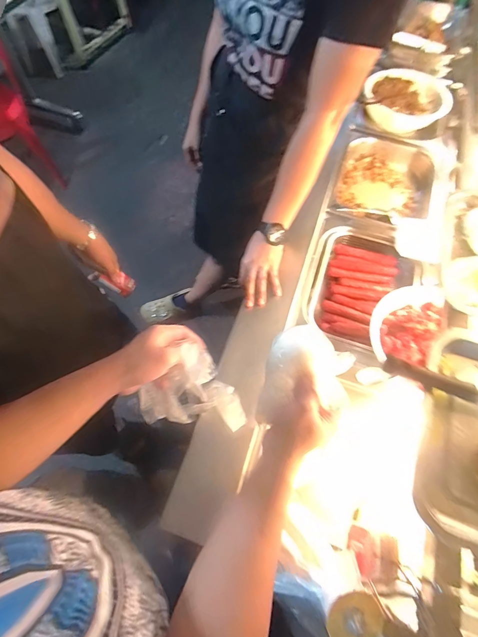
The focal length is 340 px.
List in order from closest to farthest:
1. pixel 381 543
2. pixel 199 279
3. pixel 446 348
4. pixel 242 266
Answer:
1. pixel 446 348
2. pixel 381 543
3. pixel 242 266
4. pixel 199 279

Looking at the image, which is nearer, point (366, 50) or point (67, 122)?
point (366, 50)

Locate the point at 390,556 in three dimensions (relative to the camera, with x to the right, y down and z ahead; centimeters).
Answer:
(18.1, 28.6, 40.2)

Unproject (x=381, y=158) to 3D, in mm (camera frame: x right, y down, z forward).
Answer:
(401, -452, 946)

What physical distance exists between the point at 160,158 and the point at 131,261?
2.661ft

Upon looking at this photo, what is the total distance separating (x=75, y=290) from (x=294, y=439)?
1.305ft

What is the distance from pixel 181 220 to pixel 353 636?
1.69 meters

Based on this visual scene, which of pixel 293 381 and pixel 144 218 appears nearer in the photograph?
pixel 293 381

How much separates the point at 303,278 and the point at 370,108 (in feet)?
2.07

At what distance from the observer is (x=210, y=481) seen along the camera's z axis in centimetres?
55.0

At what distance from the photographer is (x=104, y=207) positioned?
1.85 m

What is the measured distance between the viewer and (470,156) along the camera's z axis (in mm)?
531

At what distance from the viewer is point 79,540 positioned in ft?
1.11

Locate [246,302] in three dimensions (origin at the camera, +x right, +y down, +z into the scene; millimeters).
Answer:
(15, -32, 681)

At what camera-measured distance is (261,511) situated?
1.229 feet

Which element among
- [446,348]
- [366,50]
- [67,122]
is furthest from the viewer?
[67,122]

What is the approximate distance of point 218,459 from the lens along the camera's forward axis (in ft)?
1.85

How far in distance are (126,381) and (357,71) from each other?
0.57 m

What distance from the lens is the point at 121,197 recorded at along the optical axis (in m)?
1.89

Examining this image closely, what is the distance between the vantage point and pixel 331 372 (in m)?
0.47

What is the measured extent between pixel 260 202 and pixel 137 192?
51.47 inches

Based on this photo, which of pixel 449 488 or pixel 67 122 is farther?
pixel 67 122

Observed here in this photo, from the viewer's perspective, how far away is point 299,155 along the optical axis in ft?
2.05
